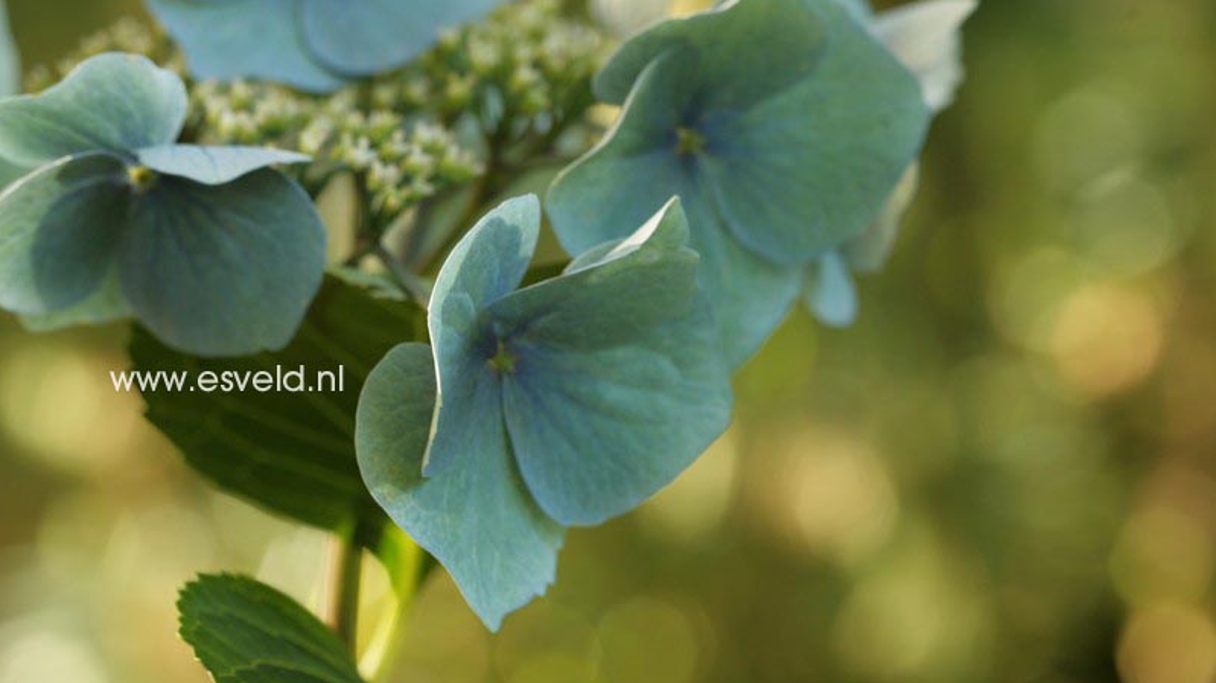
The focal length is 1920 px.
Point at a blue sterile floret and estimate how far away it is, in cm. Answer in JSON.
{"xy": [541, 400], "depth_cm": 17.9}
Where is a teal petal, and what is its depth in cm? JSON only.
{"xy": [612, 376], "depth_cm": 17.8}
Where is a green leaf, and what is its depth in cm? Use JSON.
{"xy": [286, 423], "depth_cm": 19.6}
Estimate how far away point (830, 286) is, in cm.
20.6
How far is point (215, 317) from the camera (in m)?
0.184
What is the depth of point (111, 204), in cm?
18.7
